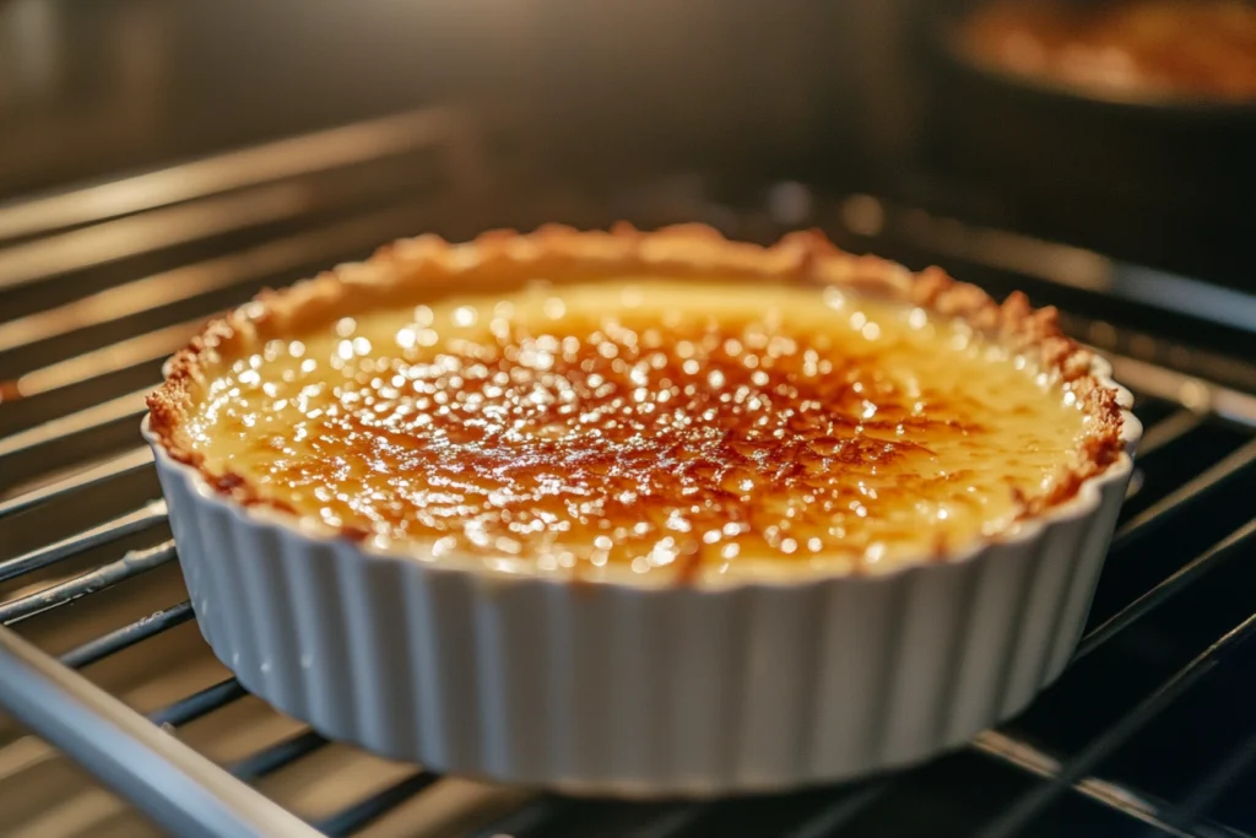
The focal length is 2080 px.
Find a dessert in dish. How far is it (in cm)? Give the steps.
Position in the image: (659, 476)
Endpoints: (168, 491), (1110, 514)
Apparent span = sqrt((1110 - 168)^2 + (514 - 491)^2) = 942 px
Physical span: about 18.1 cm
Distance from the camera = focal length * physical span / apparent span = 2080 * 18.1 / 942 = 40.0 cm
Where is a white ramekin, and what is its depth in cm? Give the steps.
Position in the image: (642, 653)
Endpoints: (212, 645), (1064, 653)
Apparent span = sqrt((1064 - 212)^2 + (653 - 645)^2) = 852 px
Physical span: about 15.1 cm
Distance from the camera = focal length * physical span / apparent span = 2080 * 15.1 / 852 = 36.9 cm
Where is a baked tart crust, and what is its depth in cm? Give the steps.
Position in the image: (638, 255)
Endpoints: (209, 323), (1091, 353)
Apparent span = sqrt((1091 - 209)^2 + (353 - 323)^2) = 883 px
Physical span: about 21.2 cm
Distance from the camera = focal length * physical span / apparent span = 2080 * 21.2 / 883 = 49.9 cm
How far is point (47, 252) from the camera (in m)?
0.572
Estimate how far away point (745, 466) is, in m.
0.419
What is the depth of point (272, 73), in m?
0.611
